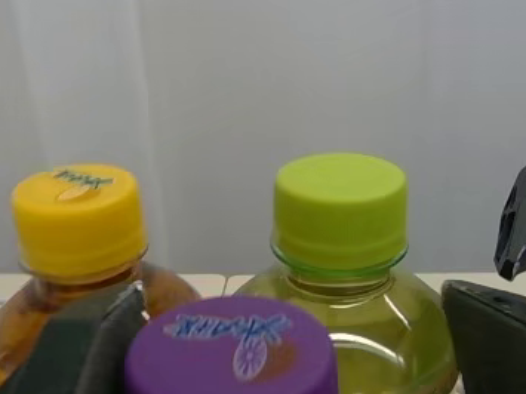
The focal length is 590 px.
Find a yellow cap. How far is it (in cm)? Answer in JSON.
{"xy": [80, 224], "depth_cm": 11.9}
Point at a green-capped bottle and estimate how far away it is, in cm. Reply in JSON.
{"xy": [340, 206], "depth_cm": 11.2}
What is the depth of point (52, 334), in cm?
8.5
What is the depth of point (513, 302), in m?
0.09
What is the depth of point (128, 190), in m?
0.13
